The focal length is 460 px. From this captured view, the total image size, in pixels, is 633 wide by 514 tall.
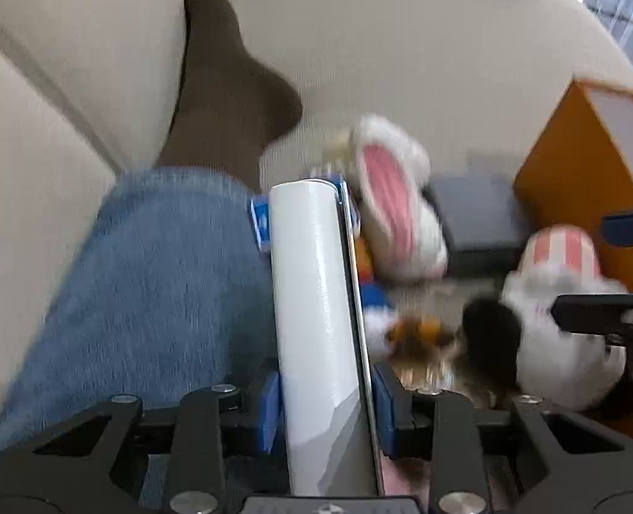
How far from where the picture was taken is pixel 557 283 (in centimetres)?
19.9

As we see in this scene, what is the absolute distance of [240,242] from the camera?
23.7 cm

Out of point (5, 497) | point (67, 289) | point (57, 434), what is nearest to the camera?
point (5, 497)

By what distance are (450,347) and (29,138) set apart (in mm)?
258

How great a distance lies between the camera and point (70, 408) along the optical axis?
0.14 m

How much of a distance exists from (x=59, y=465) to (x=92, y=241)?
0.627ft

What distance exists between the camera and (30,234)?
209 mm

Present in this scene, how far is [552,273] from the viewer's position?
0.20m

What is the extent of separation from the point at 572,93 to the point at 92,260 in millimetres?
317

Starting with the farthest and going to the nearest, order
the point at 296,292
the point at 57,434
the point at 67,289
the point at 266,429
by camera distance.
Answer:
the point at 67,289 > the point at 296,292 > the point at 266,429 > the point at 57,434

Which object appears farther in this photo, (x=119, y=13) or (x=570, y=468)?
(x=119, y=13)

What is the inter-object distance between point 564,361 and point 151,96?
0.34 m

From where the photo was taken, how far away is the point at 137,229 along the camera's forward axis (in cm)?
22.1

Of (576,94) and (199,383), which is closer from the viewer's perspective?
(199,383)

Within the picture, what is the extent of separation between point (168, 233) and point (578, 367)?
0.689 ft

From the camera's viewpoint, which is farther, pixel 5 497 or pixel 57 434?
pixel 57 434

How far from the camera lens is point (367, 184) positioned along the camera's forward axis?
0.26m

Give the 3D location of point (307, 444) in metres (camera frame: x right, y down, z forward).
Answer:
(-0.003, 0.053, 0.120)

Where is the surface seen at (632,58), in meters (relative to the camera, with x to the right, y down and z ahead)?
(1.278, -0.819, 1.372)

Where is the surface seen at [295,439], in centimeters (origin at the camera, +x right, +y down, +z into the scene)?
(-0.6, 5.2, 12.2)

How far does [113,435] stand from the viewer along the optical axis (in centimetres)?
7.6

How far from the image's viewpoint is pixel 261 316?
0.22 metres

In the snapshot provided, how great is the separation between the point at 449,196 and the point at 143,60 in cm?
26.5
